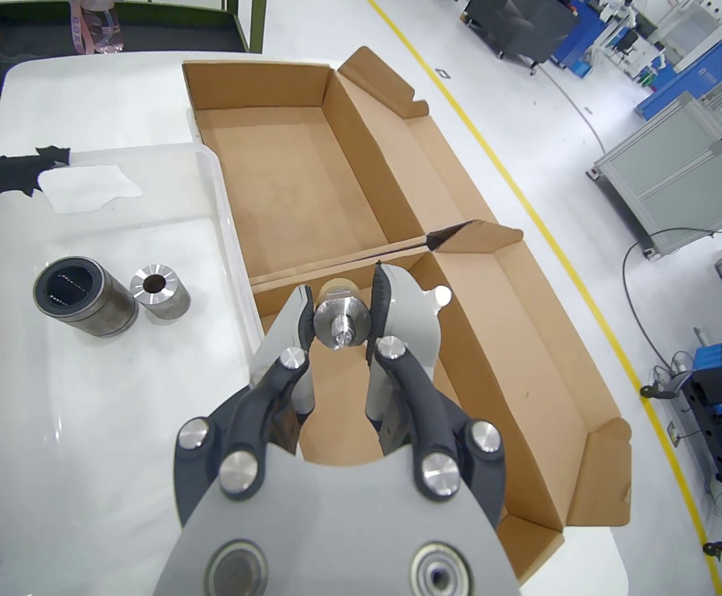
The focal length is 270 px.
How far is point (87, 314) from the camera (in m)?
0.201
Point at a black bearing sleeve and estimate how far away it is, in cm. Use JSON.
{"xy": [84, 304], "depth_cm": 19.7}
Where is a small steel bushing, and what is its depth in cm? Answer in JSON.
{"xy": [158, 292], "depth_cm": 23.4}
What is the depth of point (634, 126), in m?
3.724
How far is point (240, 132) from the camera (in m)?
0.387
